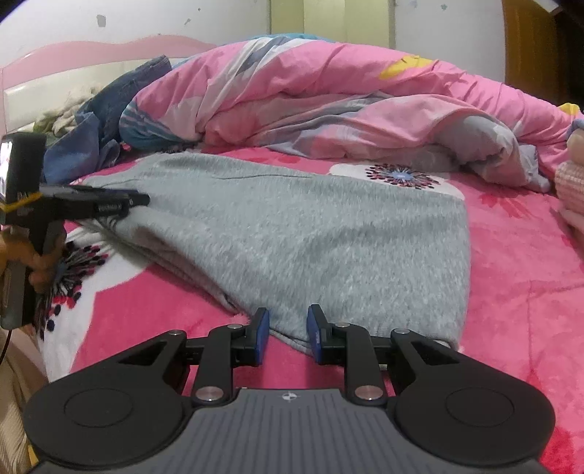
how far apart point column 153, row 357 and point column 435, row 249
(Unit: mm) Answer: Roughly 195 mm
What depth would a depth sensor at the camera report for the pink flowered bed at column 511, row 291? (Unit: mm) Answer: Roughly 168 mm
How far off is the rumpled pink quilt at column 328, row 91 from whoever took this picture? (Unit: mm) Answer: Roughly 505 mm
Could you estimate how far point column 287, row 344 is from the camera? (Unit: mm) Answer: Roughly 144 mm
From the camera's point of view, which is nearer: point column 435, row 249 or point column 148, row 37? Answer: Point column 435, row 249
